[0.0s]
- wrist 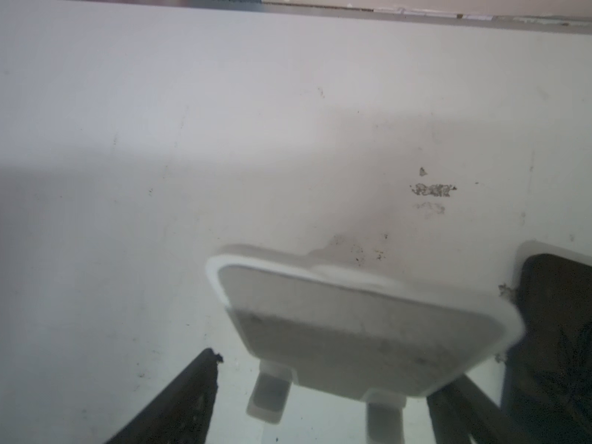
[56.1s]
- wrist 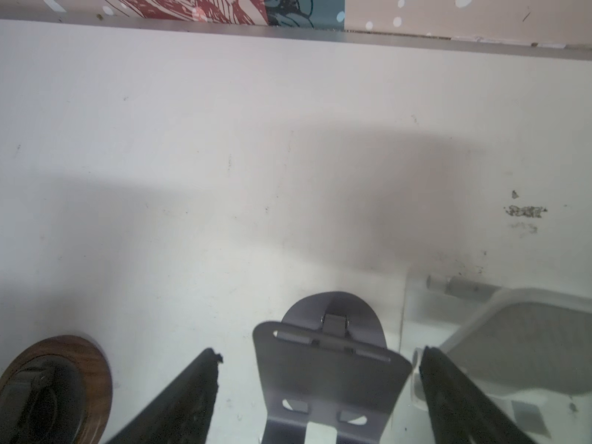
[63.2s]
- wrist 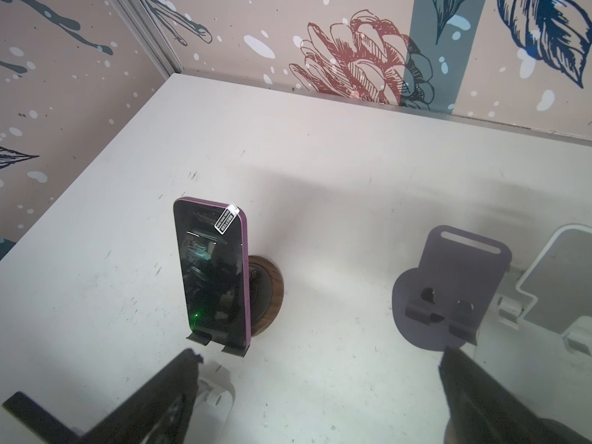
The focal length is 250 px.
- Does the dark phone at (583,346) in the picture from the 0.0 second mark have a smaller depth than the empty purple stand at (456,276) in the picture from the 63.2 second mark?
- Yes
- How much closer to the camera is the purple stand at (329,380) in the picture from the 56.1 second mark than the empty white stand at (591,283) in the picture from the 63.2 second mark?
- 3.1 inches
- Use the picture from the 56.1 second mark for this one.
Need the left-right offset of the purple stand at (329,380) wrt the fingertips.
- Right: 0.1 inches
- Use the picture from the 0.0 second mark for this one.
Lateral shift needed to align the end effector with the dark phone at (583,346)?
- Right: 6.1 inches
